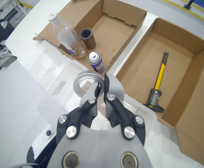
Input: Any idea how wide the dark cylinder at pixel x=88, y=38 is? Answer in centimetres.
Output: 4.8 cm
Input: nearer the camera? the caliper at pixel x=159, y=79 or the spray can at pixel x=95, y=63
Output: The spray can
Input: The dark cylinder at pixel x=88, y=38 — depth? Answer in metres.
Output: 0.286 m
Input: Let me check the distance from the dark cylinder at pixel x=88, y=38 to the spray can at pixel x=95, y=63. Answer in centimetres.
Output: 12.4 cm
